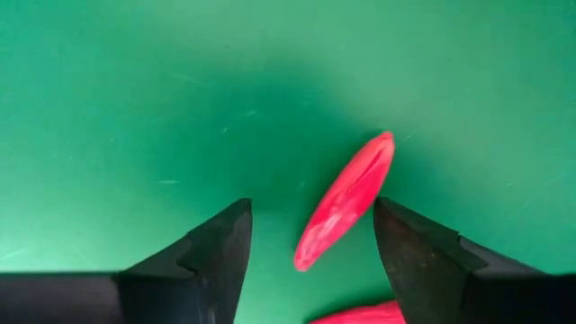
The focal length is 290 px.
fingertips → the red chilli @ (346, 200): 1.3 cm.
